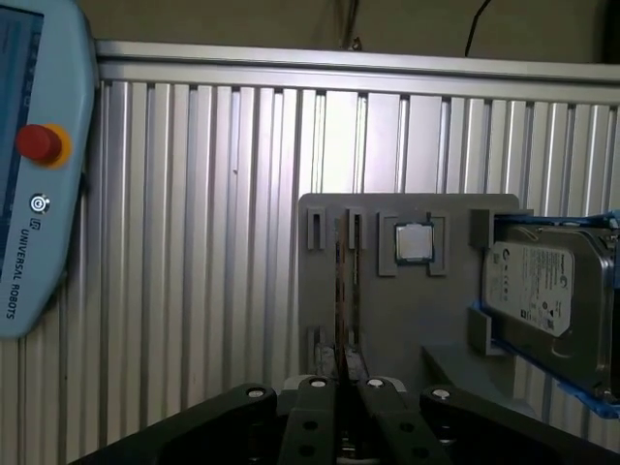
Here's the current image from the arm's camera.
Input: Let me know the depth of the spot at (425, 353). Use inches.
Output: 13.8 inches.
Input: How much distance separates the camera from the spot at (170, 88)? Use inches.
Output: Depth: 13.9 inches.
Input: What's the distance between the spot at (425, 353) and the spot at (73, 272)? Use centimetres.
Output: It's about 34.0 centimetres.
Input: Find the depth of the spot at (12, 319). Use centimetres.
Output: It's 32.7 centimetres away.
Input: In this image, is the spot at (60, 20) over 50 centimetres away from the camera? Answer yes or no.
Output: No.
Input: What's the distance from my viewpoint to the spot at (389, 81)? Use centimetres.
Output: Roughly 35.1 centimetres from the viewpoint.
